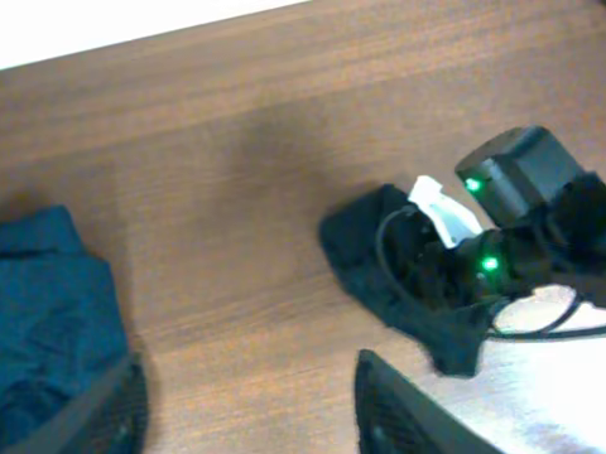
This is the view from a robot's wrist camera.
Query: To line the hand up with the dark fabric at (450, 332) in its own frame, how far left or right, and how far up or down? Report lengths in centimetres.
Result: right by 21.7, down by 23.0
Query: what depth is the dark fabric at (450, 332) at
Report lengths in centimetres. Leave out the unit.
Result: 45.0
